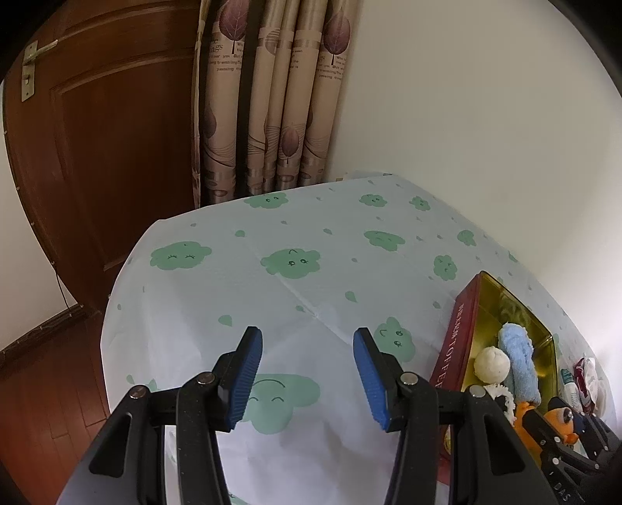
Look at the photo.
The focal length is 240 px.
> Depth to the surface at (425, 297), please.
About 27.0cm
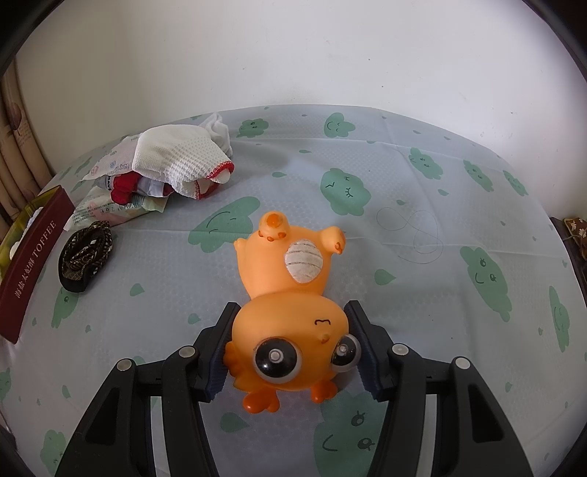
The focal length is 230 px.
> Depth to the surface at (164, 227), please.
About 17.5cm
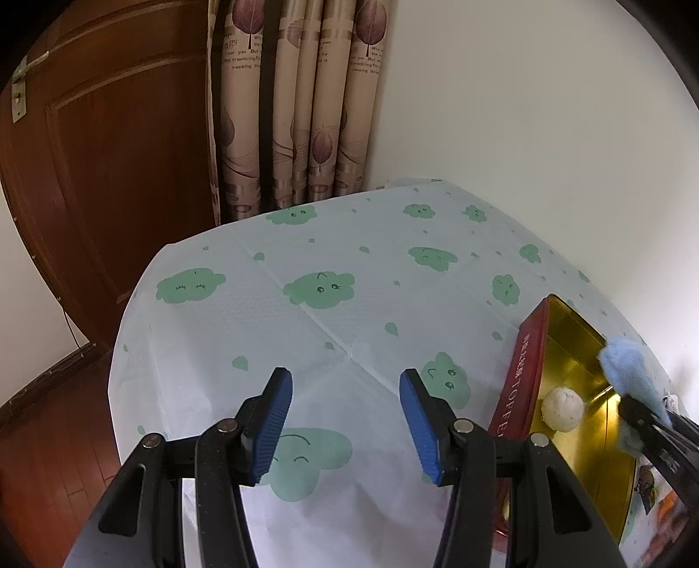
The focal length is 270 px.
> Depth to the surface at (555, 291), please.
About 33.1cm
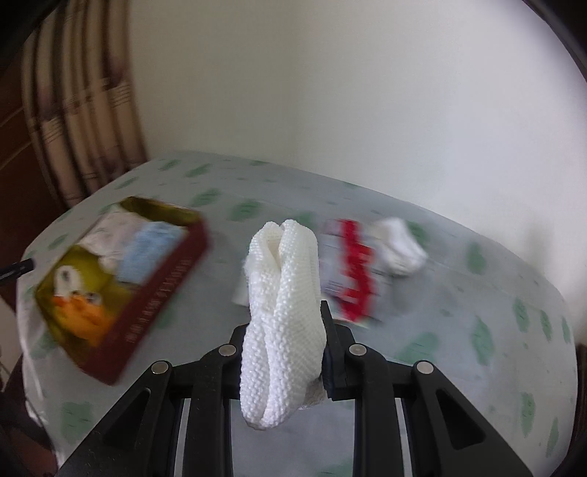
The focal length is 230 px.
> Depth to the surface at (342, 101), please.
About 33.4cm
